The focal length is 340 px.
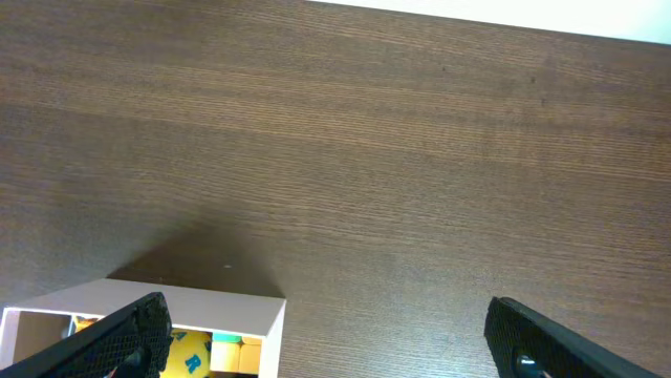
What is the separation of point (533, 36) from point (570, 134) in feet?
0.37

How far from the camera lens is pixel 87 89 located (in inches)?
13.94

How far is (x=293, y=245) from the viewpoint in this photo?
344mm

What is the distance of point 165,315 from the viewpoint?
93 millimetres

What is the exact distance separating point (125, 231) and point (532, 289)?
417mm

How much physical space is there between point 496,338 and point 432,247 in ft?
0.86

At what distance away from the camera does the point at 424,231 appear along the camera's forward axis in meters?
0.35

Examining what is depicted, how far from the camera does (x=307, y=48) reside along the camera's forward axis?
35.9cm

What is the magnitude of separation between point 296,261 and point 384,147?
5.80 inches

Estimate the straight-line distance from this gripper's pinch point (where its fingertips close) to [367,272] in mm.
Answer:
255

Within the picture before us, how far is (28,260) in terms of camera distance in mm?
340

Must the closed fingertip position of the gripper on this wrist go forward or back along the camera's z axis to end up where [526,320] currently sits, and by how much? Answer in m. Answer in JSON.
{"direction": "back", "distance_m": 0.017}

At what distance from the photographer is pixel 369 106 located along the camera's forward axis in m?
0.35

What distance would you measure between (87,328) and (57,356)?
0.01 metres

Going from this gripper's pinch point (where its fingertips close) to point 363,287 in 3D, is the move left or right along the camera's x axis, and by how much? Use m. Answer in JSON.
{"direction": "right", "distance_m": 0.031}

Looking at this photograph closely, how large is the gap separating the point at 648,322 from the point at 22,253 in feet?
2.09

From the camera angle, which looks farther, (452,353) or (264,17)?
(264,17)

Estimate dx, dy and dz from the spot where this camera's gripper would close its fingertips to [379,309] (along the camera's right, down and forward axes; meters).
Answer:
(0.047, 0.086, 0.245)

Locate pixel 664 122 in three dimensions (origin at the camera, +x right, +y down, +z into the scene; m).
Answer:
(0.351, -0.069, 0.357)

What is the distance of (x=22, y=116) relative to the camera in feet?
1.15

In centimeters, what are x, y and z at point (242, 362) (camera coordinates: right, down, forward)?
(-7.5, 14.6, 28.2)

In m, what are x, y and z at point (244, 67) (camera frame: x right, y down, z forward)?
(-0.092, -0.126, 0.357)

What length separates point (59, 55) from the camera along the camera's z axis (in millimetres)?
357
